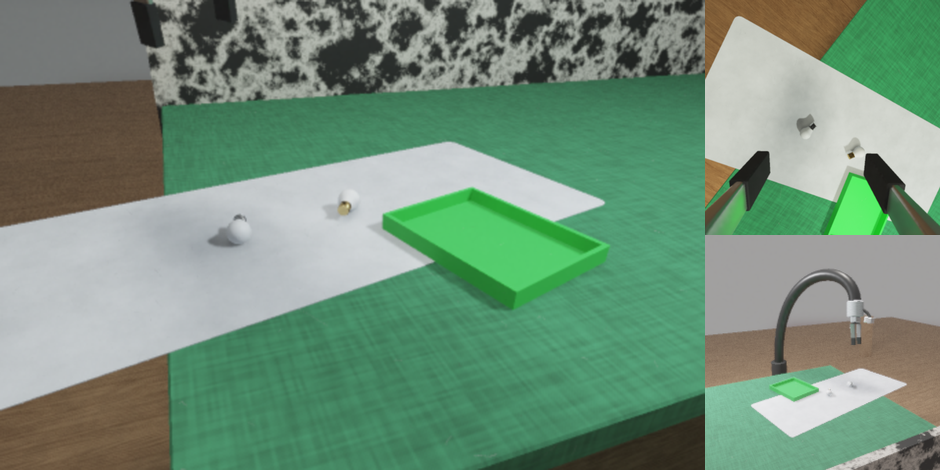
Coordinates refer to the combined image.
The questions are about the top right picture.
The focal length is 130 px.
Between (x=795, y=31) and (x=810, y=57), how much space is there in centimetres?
72.1

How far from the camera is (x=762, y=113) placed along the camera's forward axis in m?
0.28

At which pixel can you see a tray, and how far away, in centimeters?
(855, 217), 35.8 centimeters

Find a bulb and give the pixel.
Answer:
(807, 131)

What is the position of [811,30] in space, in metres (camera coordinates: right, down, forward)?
(-0.076, -0.593, 0.856)

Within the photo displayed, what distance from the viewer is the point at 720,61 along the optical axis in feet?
0.82

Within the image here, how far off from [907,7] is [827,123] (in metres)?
0.35

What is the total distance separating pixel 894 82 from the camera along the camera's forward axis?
34.0cm

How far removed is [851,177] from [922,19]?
441 mm

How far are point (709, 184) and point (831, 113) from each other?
1.03 m

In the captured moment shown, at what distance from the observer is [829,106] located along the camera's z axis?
30.9cm

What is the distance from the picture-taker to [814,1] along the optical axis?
83.7 cm

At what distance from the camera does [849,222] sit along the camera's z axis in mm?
356

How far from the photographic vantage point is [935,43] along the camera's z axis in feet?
1.16

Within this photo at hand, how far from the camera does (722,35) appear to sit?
2.456 feet

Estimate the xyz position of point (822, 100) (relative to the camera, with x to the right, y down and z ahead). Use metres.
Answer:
(-0.001, -0.041, 0.304)
